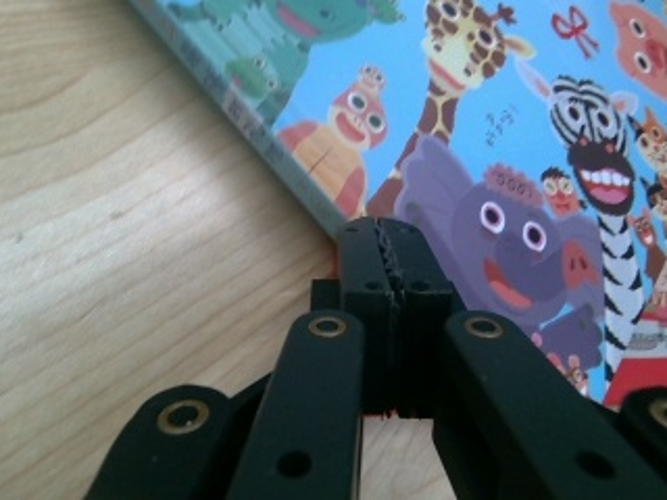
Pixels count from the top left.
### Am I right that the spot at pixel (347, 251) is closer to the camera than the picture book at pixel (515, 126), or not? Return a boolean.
True

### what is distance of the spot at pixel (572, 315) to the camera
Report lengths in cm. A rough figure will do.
13cm

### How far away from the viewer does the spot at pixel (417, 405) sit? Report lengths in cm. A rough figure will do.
8cm

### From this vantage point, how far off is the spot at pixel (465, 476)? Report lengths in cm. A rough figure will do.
7cm

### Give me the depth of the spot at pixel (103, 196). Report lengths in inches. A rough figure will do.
4in

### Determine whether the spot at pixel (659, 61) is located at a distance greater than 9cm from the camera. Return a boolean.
True

